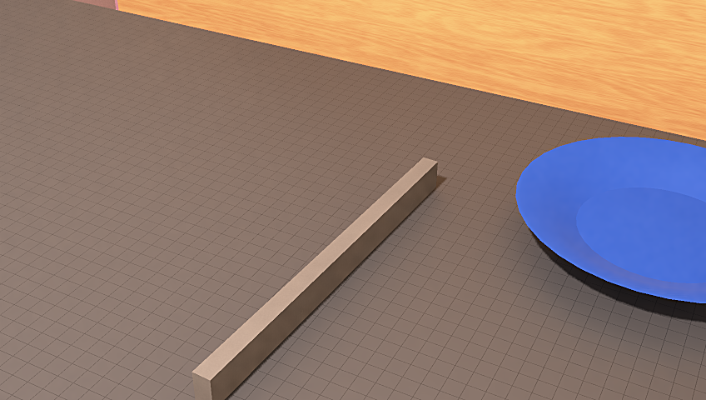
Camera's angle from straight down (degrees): 58°
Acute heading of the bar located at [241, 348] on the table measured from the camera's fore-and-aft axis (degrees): 30°
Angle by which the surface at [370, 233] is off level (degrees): 89°
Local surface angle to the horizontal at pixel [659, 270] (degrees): 0°
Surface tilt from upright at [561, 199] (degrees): 67°
